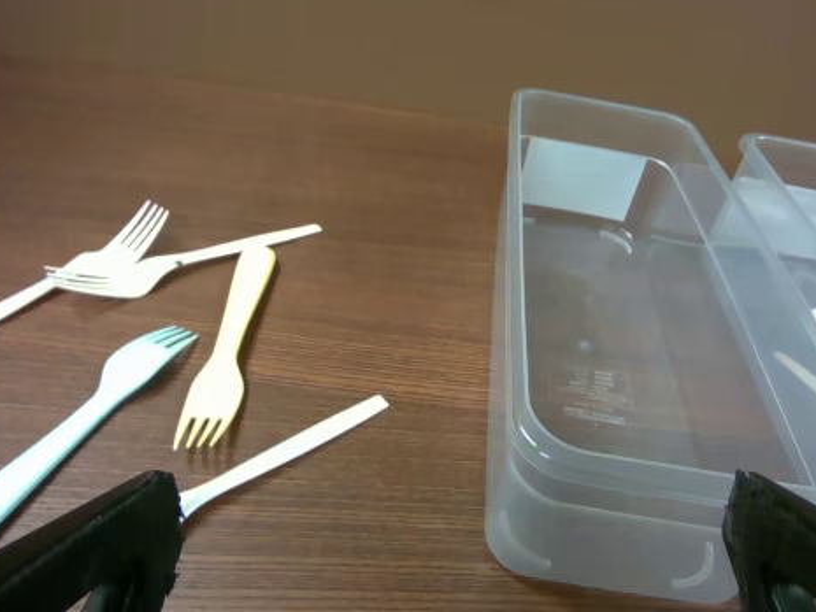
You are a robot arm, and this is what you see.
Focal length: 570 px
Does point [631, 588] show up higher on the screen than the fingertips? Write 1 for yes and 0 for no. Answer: 0
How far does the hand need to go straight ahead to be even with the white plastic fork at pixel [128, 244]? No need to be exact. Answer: Approx. 26 cm
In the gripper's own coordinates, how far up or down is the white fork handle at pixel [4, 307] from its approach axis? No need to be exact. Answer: Down 7 cm
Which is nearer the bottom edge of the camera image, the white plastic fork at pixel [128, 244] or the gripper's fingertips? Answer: The gripper's fingertips
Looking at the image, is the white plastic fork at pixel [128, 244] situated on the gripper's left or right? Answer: Left
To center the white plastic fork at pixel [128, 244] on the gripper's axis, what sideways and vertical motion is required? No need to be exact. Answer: Left 21 cm, down 5 cm
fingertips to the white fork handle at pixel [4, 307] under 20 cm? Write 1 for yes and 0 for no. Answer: 0
